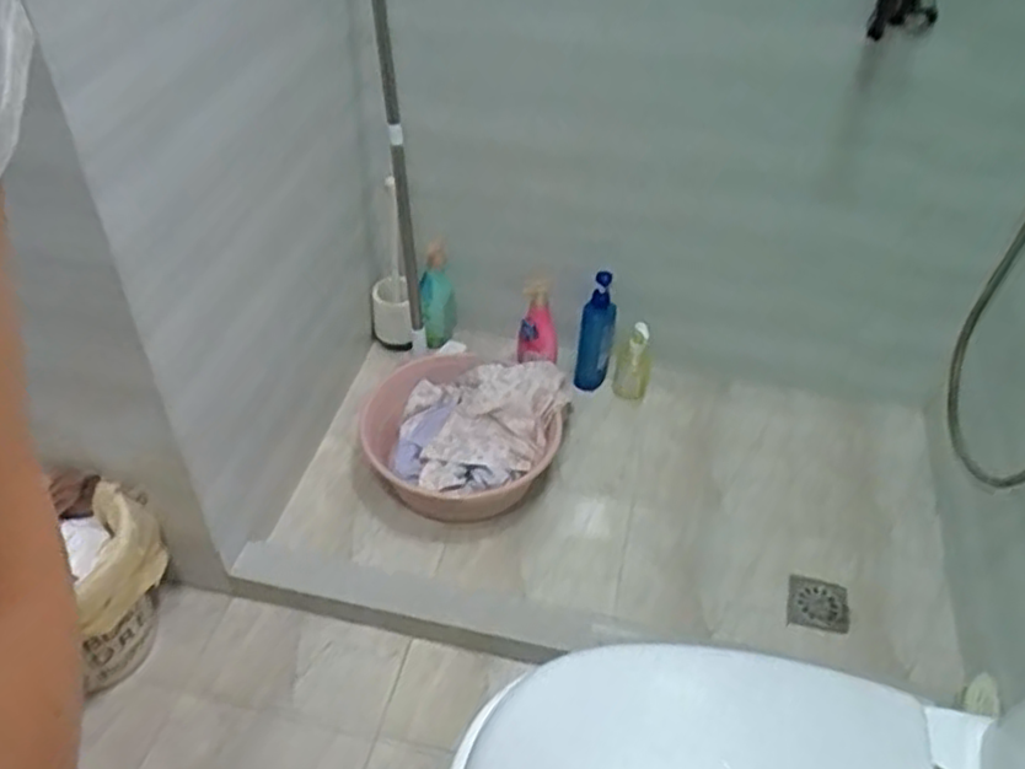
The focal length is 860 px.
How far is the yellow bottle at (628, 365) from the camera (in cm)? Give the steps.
Edges: (638, 321), (628, 400)
Physical size ≈ 15.9 cm
Size in the image = √((638 - 628)² + (400 - 321)²) = 80 px
Distance = focal length × physical size / size in the image = 860 × 15.9 / 80 = 170.9 cm
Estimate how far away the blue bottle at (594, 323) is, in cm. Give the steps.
Edges: (603, 270), (588, 391)
Physical size ≈ 24.5 cm
Size in the image = √((603 - 588)² + (391 - 270)²) = 122 px
Distance = focal length × physical size / size in the image = 860 × 24.5 / 122 = 172.7 cm
